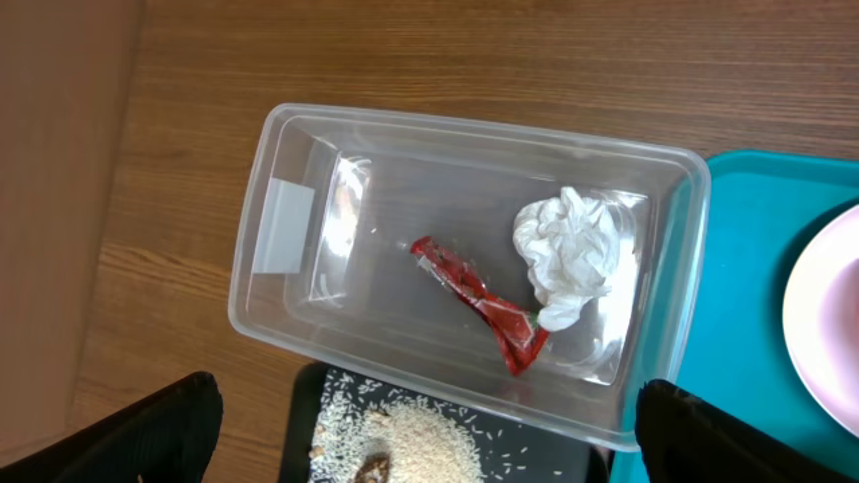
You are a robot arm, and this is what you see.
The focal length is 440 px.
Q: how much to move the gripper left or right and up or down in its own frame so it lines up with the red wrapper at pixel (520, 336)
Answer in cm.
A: right: 7.3 centimeters / down: 15.3 centimeters
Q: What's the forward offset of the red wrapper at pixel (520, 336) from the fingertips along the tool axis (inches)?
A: 8.5 inches
